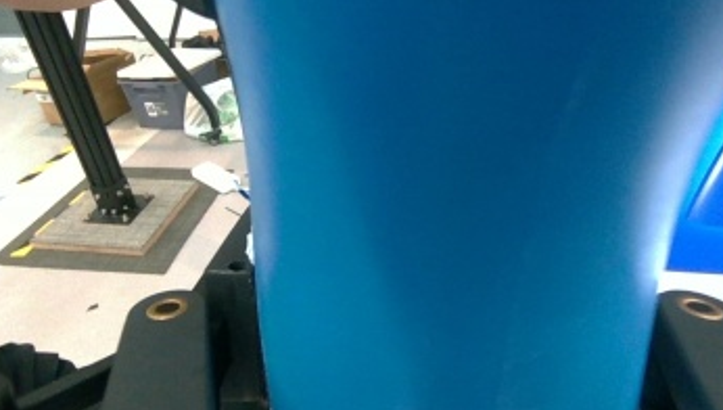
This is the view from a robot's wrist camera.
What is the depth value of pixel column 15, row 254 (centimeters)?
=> 150.4 centimeters
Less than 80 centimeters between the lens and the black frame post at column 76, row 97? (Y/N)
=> N
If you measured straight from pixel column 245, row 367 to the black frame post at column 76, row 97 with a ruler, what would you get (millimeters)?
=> 1610 millimeters
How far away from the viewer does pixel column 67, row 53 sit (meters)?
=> 1.343 meters
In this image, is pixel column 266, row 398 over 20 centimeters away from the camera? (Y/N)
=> N
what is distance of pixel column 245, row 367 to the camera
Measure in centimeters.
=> 8.0 centimeters
